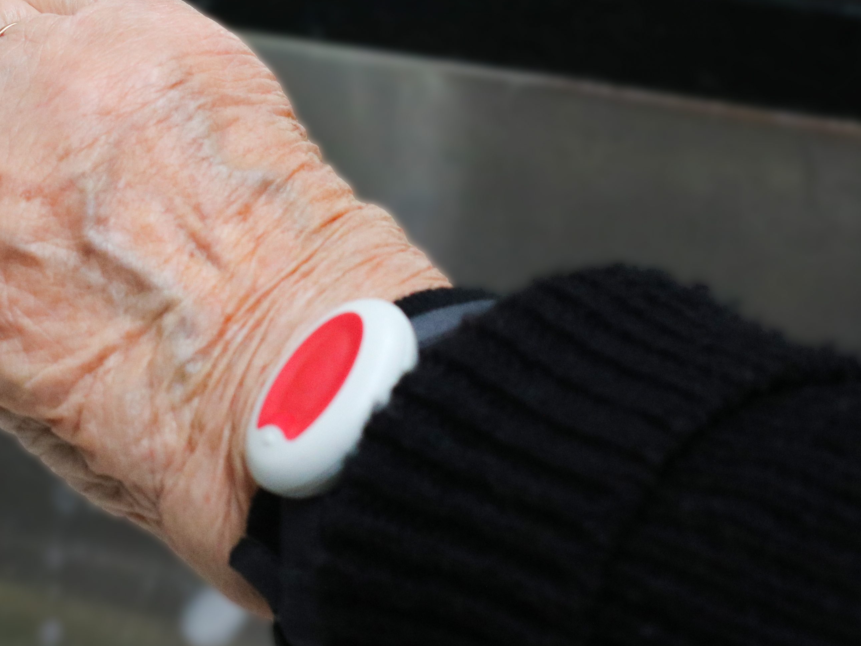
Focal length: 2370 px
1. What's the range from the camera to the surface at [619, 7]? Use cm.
Approx. 62.0 cm
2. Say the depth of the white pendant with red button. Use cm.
Approx. 39.3 cm
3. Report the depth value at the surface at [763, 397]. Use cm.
Approx. 39.4 cm
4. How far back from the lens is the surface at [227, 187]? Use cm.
Approx. 42.0 cm
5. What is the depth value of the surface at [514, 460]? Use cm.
Approx. 38.6 cm
